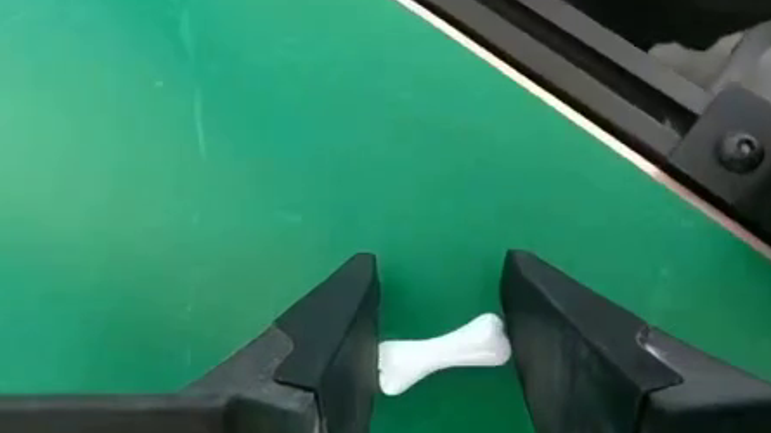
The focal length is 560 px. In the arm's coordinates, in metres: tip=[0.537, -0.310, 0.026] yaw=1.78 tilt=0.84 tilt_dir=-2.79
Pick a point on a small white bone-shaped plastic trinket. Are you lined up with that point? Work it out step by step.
Small white bone-shaped plastic trinket: pixel (446, 357)
Where the gripper would land, going straight down: (443, 288)
Gap right in the picture ≈ 0.000 m
Gap up in the picture ≈ -0.014 m
Picture right, in the arm's axes = (cos(yaw), sin(yaw)) = (cos(1.78), sin(1.78)) = (-0.208, 0.978)
Picture up, in the arm's axes = (-sin(yaw), cos(yaw)) = (-0.978, -0.208)
Move = gap right × picture right + gap up × picture up = 0.000 × (-0.208, 0.978) + (-0.014) × (-0.978, -0.208) = (0.014, 0.003) m
Goal = tip + move = (0.537, -0.310) + (0.014, 0.003) = (0.551, -0.307) m
Distance to move = √(0.014² + 0.003²) = 0.014 m
Lined up (within 0.02 m)? 0.014 < 0.02, so yes
